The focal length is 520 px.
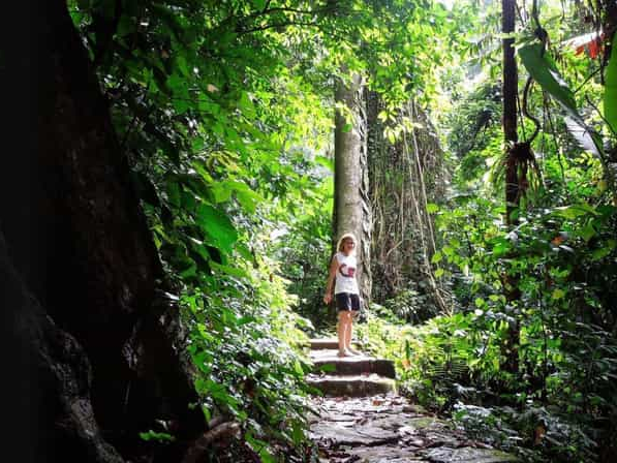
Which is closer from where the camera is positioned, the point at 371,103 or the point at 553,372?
the point at 553,372

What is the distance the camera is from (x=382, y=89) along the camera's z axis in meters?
4.97

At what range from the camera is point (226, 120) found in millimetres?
2119

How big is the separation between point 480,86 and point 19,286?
559 inches

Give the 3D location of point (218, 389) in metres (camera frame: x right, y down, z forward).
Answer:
(-0.33, 0.59, 1.95)

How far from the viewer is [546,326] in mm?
3355

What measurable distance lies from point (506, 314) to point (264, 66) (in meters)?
2.36

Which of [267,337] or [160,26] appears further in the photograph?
[267,337]

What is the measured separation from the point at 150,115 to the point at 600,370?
104 inches

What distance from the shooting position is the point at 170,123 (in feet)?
7.15

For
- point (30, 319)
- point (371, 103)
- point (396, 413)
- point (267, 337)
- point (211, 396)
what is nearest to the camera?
point (30, 319)

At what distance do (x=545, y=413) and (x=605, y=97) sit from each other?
1929 mm

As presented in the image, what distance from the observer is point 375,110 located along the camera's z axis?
12604 millimetres

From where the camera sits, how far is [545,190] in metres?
3.90

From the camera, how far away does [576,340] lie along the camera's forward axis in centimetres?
300

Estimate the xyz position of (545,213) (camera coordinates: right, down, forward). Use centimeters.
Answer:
(148, -11, 317)

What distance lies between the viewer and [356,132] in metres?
9.85

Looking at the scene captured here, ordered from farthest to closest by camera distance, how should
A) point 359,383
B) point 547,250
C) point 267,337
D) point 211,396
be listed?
1. point 359,383
2. point 267,337
3. point 547,250
4. point 211,396

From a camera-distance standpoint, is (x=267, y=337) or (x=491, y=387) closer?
(x=267, y=337)

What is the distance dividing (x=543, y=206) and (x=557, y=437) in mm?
1689

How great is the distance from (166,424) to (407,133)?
11.4 meters

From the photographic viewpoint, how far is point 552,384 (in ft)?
12.3

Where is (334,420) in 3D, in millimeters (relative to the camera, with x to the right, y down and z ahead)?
(224, 1622, 4444)
